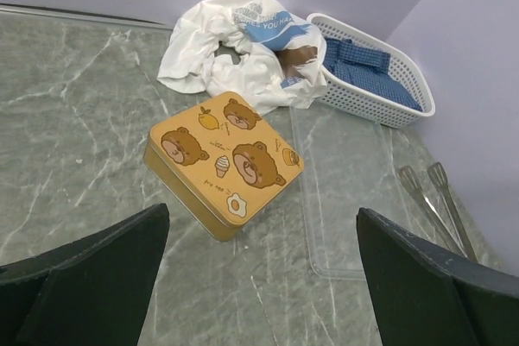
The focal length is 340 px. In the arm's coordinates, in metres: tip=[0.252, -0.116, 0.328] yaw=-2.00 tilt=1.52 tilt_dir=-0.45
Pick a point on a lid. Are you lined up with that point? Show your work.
Lid: at (219, 147)
Spot straight below the gripper: (147, 337)
Gap right in the image ~ 0.036 m
Gap up in the image ~ 0.245 m
Image right, in the arm's axes = (cos(yaw), sin(yaw)) = (cos(-2.00), sin(-2.00)) = (-0.416, -0.909)
Image up, in the arm's axes = (-sin(yaw), cos(yaw)) = (0.909, -0.416)
Move = gap right * image right + gap up * image up = 0.036 * (-0.416, -0.909) + 0.245 * (0.909, -0.416) = (0.208, -0.135) m
Target = tip + move = (0.252, -0.116) + (0.208, -0.135) = (0.460, -0.251) m
Distance to move = sqrt(0.208**2 + (-0.135)**2) = 0.248 m
Lined up (within 0.02 m)? 0.248 >= 0.02, so no
